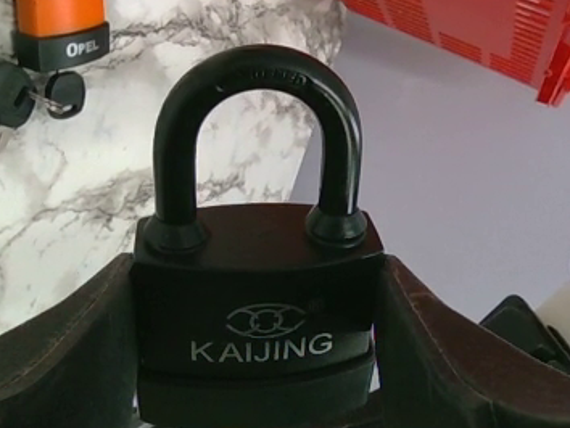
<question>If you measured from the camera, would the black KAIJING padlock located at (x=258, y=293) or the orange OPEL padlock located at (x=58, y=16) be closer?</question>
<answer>The black KAIJING padlock, by the look of it.</answer>
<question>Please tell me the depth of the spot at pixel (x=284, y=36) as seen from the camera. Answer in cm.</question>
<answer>56.3 centimetres from the camera.</answer>
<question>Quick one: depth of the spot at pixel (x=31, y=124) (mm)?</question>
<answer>The spot at pixel (x=31, y=124) sits about 314 millimetres away.</answer>
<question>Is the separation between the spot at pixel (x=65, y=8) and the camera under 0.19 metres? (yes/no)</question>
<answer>no</answer>
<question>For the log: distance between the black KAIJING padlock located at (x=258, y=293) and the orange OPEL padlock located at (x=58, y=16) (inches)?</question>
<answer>That's roughly 8.0 inches.</answer>
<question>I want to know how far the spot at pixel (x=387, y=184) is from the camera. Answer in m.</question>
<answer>That's 0.751 metres.</answer>
